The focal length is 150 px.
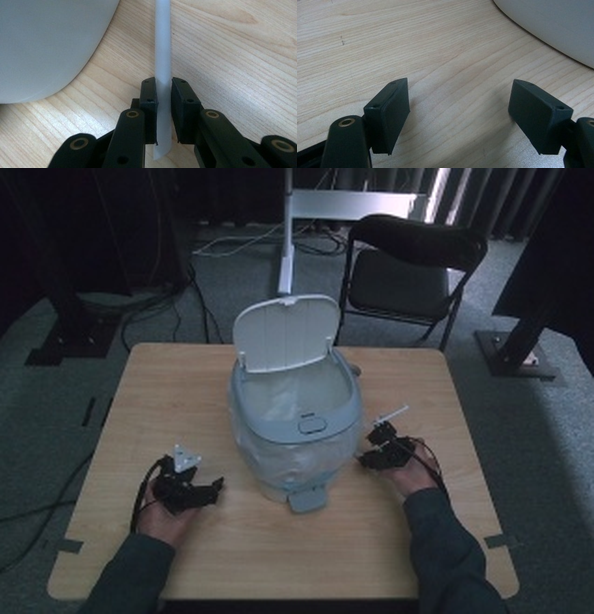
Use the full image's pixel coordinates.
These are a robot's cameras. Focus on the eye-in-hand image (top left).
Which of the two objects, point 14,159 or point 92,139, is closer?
point 92,139

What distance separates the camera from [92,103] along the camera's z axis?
0.12 meters

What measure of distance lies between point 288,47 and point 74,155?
0.15m

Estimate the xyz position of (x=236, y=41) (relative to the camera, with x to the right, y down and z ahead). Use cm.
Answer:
(6.9, -3.3, 11.7)

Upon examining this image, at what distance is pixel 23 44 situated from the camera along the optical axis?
0.07 m

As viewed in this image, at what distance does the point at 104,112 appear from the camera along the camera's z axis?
11.5cm

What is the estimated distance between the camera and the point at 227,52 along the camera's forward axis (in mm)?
116

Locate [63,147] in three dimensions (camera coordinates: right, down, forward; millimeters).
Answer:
(-31, 23, 56)

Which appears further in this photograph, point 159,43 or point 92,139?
point 159,43

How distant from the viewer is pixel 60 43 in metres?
0.09

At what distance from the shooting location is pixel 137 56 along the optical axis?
4.75 inches

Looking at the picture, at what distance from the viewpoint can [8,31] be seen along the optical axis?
5.9 centimetres

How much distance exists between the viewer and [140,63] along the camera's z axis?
0.392ft

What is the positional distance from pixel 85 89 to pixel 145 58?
5.3 centimetres

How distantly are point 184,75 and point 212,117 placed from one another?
52mm

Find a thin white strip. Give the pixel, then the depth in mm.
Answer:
(163, 52), 97 mm

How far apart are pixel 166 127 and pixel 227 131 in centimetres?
3.7

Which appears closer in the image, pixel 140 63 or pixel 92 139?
pixel 92 139
